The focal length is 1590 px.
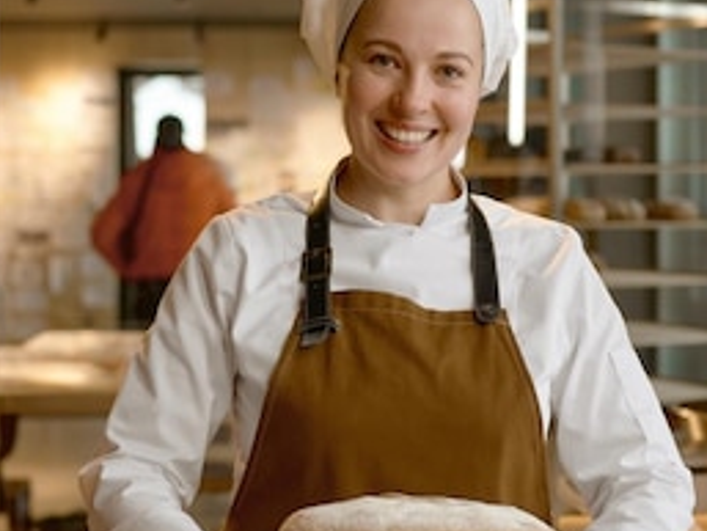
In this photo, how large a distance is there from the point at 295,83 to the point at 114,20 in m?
0.56

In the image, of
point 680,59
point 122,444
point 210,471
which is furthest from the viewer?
point 210,471

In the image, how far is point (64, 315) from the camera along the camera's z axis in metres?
4.38

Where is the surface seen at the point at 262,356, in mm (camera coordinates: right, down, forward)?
(-90, 90, 1582)

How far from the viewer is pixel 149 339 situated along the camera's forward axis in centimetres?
158

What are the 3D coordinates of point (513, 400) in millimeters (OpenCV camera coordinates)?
(153, 131, 1574)

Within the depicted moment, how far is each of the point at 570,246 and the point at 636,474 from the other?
245 mm

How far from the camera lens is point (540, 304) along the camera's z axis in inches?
63.3

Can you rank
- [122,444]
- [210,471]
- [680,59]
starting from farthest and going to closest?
[210,471], [680,59], [122,444]

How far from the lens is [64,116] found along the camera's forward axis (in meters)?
4.37

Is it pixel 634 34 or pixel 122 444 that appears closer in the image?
pixel 122 444

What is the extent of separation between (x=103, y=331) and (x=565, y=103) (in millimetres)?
1402

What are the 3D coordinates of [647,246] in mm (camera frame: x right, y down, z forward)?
(792, -51, 4460)

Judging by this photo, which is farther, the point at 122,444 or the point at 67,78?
the point at 67,78

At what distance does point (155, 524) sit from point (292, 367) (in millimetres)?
241

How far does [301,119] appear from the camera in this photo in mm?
4552

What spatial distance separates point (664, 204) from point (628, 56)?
1.36 ft

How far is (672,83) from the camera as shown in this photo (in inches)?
171

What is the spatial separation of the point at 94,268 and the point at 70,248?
0.30 feet

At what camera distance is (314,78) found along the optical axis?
15.1 feet

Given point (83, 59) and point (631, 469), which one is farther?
point (83, 59)

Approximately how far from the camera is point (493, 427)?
5.14 feet

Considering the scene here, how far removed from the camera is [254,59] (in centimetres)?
453
